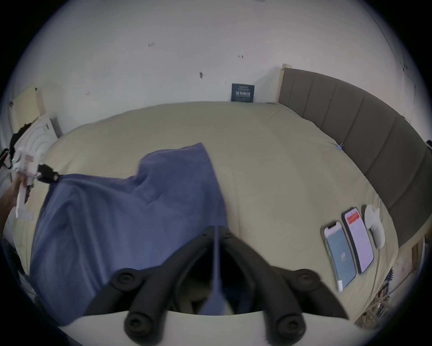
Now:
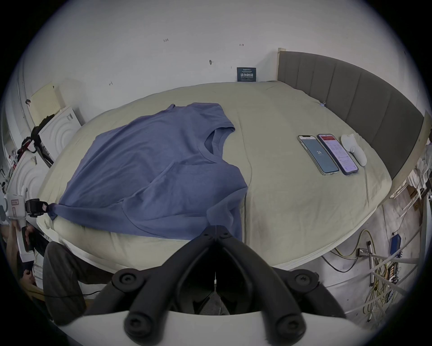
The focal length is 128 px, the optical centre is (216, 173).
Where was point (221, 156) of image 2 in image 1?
hidden
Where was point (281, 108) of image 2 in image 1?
[297, 165]
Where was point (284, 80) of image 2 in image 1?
[287, 103]
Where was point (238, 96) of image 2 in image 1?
[232, 133]
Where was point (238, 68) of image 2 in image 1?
[233, 85]
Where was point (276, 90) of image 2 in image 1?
[283, 123]
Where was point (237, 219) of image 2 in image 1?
out of view
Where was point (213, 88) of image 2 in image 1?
[198, 112]
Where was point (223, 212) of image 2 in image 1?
out of view
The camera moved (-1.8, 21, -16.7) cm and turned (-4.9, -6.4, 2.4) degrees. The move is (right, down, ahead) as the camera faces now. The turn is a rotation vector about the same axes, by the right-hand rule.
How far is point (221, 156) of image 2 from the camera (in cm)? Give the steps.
Same point in image 1: hidden, so can't triangulate
Depth by eye ≈ 28.6 cm
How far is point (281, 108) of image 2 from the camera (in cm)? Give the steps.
Same point in image 1: (297, 165)
Lens distortion: too large to triangulate
Depth by eye ≈ 43.5 cm
